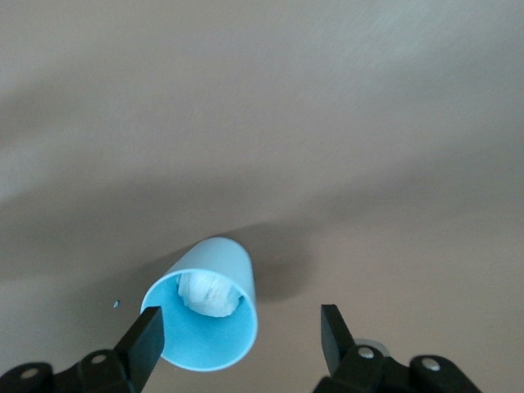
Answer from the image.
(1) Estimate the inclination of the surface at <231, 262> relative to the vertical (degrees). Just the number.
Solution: 9
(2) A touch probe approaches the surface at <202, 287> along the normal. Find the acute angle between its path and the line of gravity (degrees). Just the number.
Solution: 3
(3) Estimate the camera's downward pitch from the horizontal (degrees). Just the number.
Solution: 76
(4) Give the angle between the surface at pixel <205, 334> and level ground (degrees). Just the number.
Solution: 86
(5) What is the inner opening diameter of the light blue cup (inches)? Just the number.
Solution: 2.6
